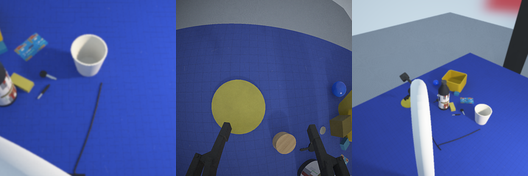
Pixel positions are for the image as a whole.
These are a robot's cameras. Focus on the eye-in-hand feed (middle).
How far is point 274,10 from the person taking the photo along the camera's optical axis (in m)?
1.51

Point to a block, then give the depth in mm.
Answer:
(340, 126), 183 mm

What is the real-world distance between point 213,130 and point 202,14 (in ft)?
6.21

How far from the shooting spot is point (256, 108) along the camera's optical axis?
185 mm

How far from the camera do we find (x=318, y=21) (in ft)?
5.84

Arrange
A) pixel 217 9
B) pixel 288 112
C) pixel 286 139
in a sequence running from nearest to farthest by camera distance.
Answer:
1. pixel 286 139
2. pixel 288 112
3. pixel 217 9

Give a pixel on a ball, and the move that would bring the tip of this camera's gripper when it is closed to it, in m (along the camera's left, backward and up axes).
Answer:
[338, 89], offset (-0.180, -0.094, 0.045)

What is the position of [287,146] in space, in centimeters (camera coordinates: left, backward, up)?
(-4.2, -16.5, -10.9)

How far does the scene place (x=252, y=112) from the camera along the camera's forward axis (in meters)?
0.18

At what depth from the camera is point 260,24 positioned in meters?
1.36

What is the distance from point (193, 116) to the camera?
0.518 ft

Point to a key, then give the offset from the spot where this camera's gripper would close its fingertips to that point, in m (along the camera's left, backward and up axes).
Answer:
(308, 148), offset (-0.095, -0.078, -0.093)

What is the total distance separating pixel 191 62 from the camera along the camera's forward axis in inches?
6.87

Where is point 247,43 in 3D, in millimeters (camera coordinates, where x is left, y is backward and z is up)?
(38, -211, 99)

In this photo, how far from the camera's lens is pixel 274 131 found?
0.19m

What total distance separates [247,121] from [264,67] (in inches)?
4.39

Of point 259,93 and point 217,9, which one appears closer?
point 259,93

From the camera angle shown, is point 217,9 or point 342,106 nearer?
point 342,106

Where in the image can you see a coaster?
[238,106]

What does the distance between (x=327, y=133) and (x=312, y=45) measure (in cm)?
25.1

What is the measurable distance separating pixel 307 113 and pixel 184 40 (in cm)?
33.8

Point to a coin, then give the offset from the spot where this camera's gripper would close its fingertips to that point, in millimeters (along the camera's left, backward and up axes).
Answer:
(322, 130), offset (-138, -96, -59)

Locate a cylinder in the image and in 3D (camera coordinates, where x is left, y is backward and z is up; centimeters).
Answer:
(284, 142), at (-3.5, -16.6, -10.0)
